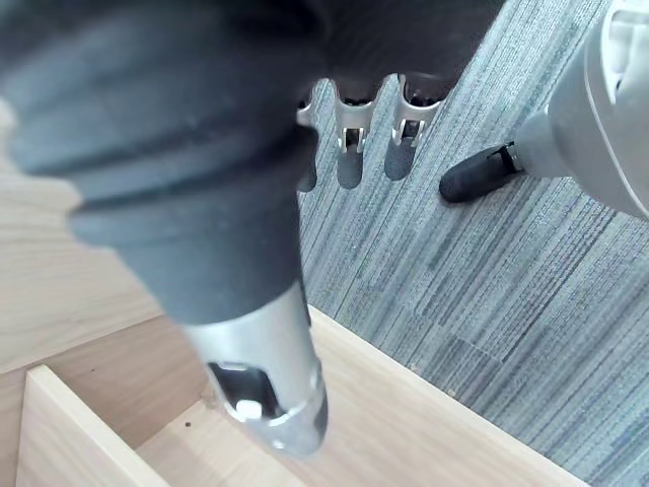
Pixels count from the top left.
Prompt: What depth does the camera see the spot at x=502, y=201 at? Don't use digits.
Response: fifty-two centimetres

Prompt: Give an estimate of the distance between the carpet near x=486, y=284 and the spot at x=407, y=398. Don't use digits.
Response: twenty-six centimetres

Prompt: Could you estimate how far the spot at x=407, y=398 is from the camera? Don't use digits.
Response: fifty-eight centimetres

